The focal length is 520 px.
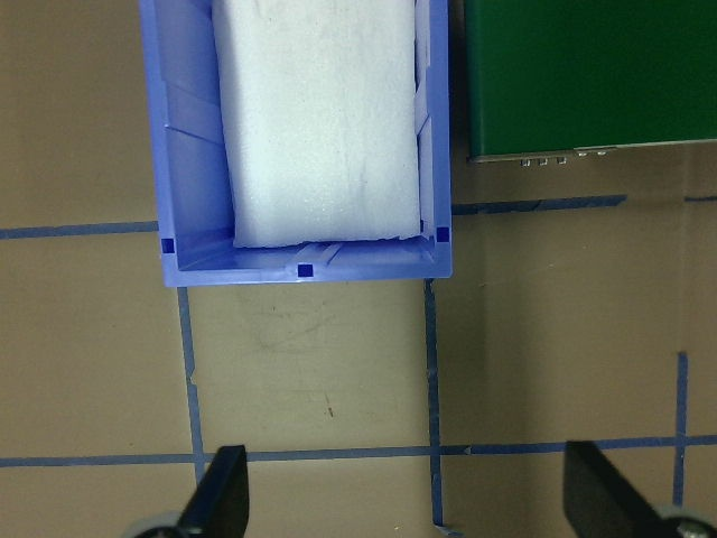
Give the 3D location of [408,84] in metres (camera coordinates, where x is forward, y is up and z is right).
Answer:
(0.438, 0.157, 0.039)

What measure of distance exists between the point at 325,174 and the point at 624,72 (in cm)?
24.7

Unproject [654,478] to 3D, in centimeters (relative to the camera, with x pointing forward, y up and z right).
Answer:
(51.3, -20.5, 29.0)

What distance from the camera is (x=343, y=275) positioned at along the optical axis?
353 millimetres

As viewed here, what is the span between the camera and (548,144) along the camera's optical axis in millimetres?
402

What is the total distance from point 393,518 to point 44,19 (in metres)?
0.585

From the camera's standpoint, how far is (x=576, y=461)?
137 mm

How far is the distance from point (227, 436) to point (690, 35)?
53.3 cm

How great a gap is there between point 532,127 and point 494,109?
0.107 feet

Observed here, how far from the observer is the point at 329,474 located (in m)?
0.526

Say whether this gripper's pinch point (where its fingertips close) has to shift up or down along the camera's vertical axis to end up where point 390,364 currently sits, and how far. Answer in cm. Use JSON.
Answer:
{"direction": "down", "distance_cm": 3.4}

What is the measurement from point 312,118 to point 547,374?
1.070 ft

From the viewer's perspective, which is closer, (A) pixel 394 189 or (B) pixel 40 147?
(A) pixel 394 189

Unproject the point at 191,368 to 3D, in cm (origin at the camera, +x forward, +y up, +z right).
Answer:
(51.6, -9.6, -16.9)

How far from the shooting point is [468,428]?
513mm

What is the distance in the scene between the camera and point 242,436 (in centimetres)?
52.4

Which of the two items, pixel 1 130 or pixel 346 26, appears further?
pixel 1 130

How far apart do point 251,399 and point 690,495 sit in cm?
44.7

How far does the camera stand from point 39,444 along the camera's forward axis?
534 mm

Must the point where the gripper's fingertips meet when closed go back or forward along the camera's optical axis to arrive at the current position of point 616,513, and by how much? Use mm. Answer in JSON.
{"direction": "back", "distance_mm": 45}

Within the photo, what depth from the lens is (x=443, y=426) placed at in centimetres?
51.4

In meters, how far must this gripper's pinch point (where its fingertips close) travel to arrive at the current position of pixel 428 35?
0.281

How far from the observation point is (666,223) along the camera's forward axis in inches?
18.87

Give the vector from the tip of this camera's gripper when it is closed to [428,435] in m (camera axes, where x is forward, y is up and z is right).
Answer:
(0.356, -0.106, 0.054)

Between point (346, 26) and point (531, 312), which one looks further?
point (531, 312)
